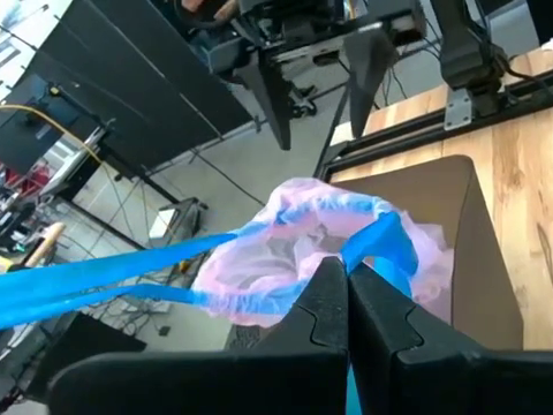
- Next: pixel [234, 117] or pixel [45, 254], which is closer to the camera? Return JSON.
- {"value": "pixel [45, 254]"}
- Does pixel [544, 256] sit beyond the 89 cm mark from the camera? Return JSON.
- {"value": false}
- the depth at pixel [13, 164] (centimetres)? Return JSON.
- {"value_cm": 242.8}
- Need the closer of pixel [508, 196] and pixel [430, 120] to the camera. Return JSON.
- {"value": "pixel [508, 196]"}
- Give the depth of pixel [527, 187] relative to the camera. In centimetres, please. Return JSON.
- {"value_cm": 51.2}
